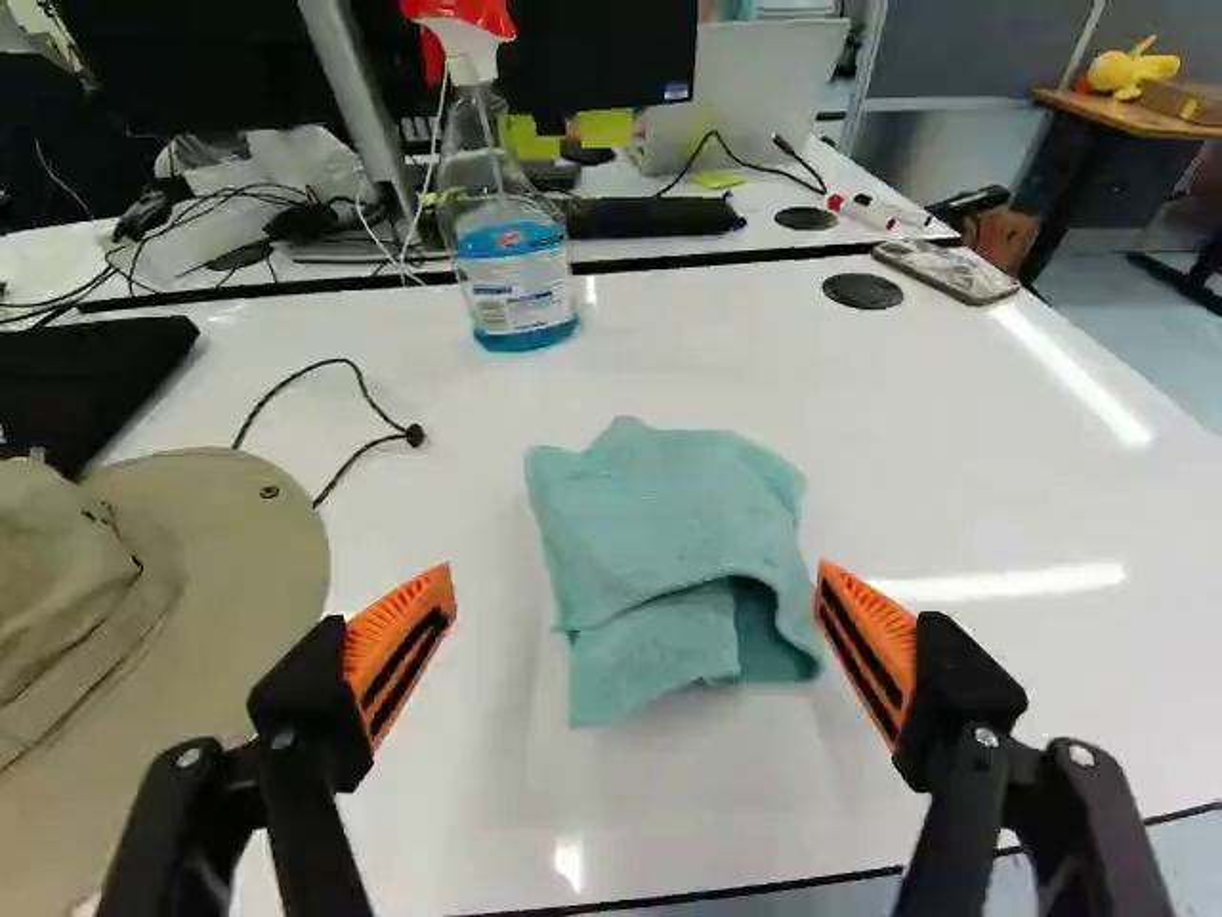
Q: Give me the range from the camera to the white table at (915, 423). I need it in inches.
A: 14.9 inches
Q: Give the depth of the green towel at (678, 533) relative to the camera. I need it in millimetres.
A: 221 millimetres
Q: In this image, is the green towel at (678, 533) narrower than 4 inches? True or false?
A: false
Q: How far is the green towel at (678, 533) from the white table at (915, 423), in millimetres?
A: 277 millimetres
